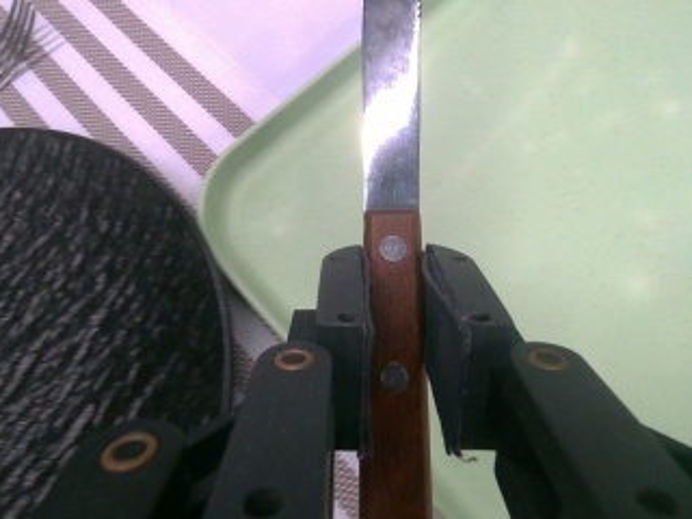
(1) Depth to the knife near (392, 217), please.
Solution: 9.8 cm.
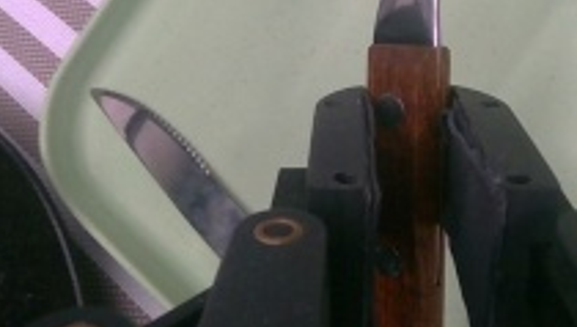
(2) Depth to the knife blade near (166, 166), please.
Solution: 19.6 cm.
